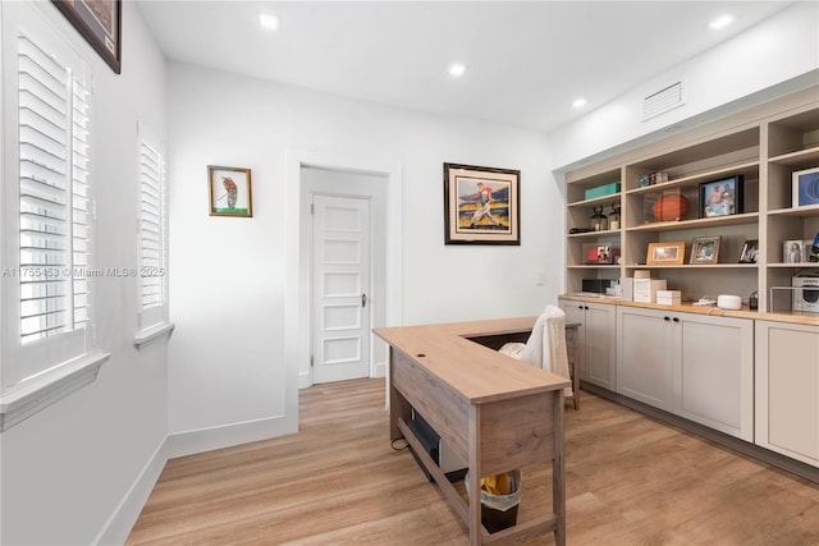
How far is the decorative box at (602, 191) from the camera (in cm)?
348.0
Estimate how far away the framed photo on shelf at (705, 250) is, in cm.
281.0
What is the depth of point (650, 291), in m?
3.000
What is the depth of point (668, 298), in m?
2.861
